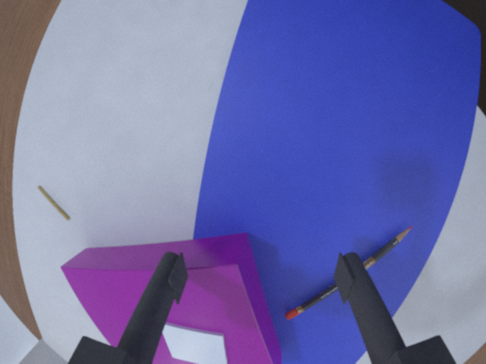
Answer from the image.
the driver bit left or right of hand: Left.
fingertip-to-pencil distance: 91 mm.
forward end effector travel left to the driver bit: 66 mm.
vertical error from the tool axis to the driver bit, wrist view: Up 6 mm.
